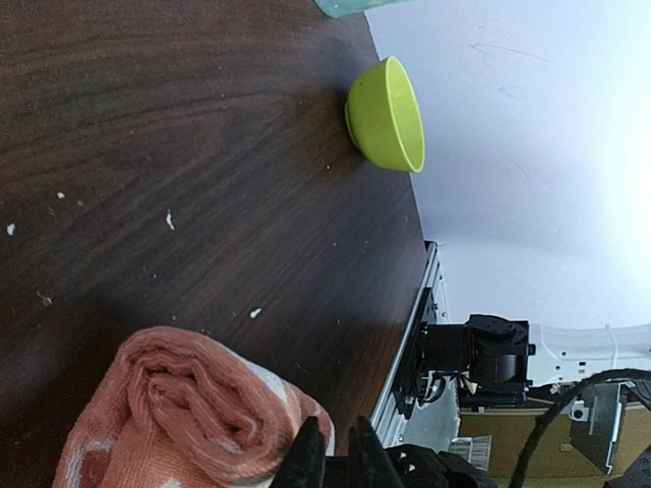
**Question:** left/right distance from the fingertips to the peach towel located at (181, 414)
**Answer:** 48mm left

